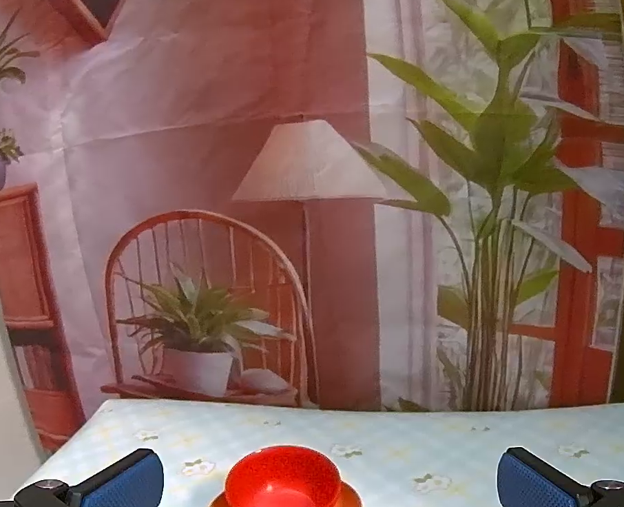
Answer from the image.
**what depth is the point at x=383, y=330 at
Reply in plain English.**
The point at x=383, y=330 sits 826mm from the camera.

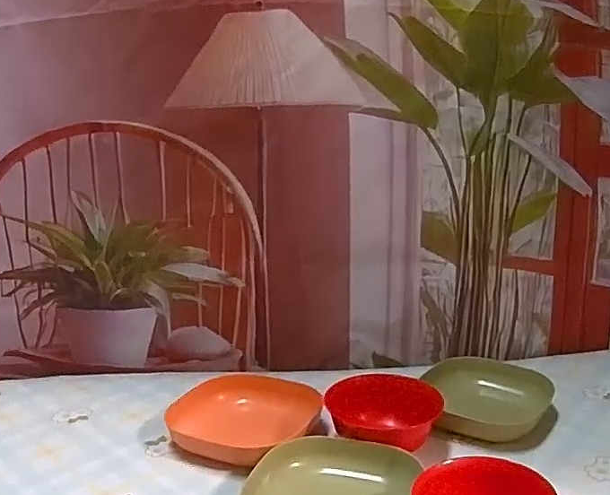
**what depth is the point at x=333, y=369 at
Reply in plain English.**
The point at x=333, y=369 sits 871mm from the camera.

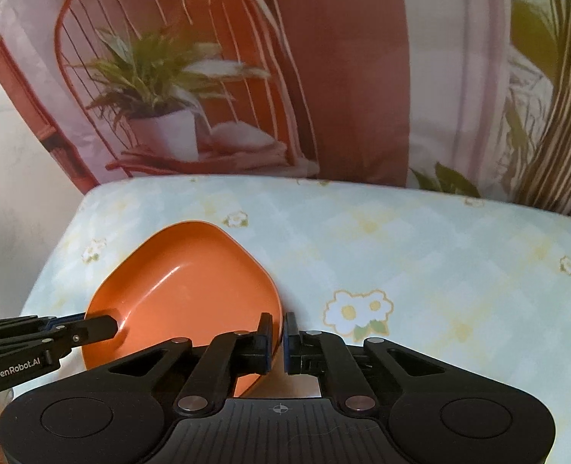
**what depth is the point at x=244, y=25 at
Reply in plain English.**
The point at x=244, y=25 sits 225mm from the camera.

